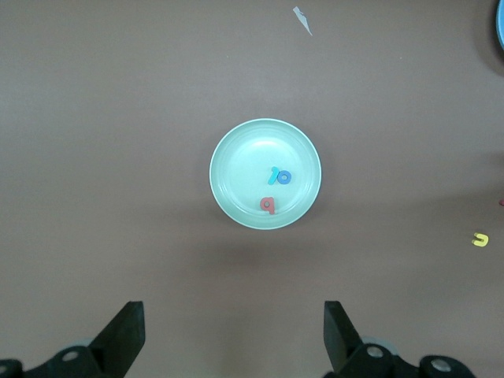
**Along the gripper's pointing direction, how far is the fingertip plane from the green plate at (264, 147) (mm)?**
399 mm

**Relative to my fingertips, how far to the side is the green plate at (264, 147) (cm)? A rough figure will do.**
3 cm right

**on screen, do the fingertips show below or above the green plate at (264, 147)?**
below

